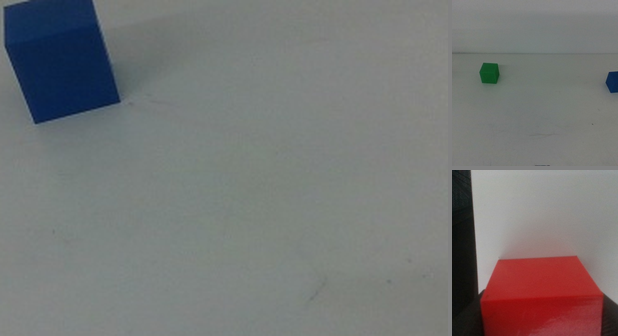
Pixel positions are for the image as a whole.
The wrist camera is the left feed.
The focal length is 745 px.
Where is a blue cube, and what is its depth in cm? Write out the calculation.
Position in the image: (60, 55)
Endpoints: (14, 67), (103, 43)
Apparent size = sqrt((103 - 14)^2 + (67 - 43)^2) = 92 px
Actual size ≈ 5.1 cm
Distance = focal length * actual size / apparent size = 745 * 5.1 / 92 = 41.3 cm
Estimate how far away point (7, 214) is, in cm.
37.1
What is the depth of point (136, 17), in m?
0.521
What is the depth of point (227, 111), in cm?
40.8
